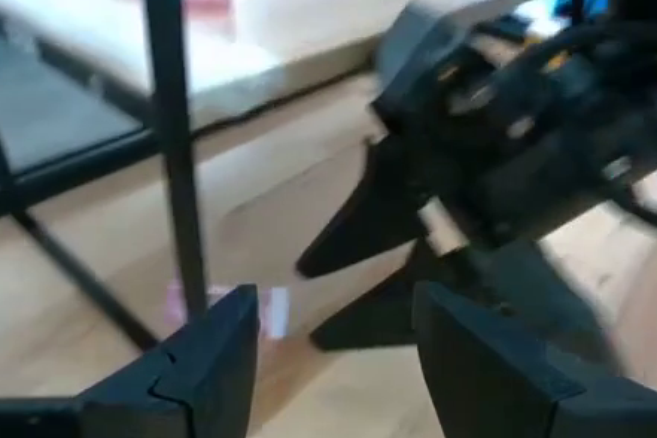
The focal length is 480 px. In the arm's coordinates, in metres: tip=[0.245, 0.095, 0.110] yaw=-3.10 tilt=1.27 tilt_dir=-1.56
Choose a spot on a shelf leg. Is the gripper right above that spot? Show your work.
Shelf leg: pixel (176, 142)
Going straight down, the gripper lands: below the picture
Offset right in the picture ≈ -0.042 m
Offset up in the picture ≈ 0.041 m
Picture right, in the arm's axes = (cos(yaw), sin(yaw)) = (cos(-3.10), sin(-3.10)) = (-0.999, -0.042)
Picture up, in the arm's axes = (-sin(yaw), cos(yaw)) = (0.042, -0.999)
Move = offset right × picture right + offset up × picture up = -0.042 × (-0.999, -0.042) + 0.041 × (0.042, -0.999) = (0.044, -0.039) m
Goal = tip + move = (0.245, 0.095) + (0.044, -0.039) = (0.289, 0.056) m
Length of the move = √(0.044² + (-0.039)²) = 0.059 m
Lined up (within 0.02 m)? 0.059 ≥ 0.02, so no
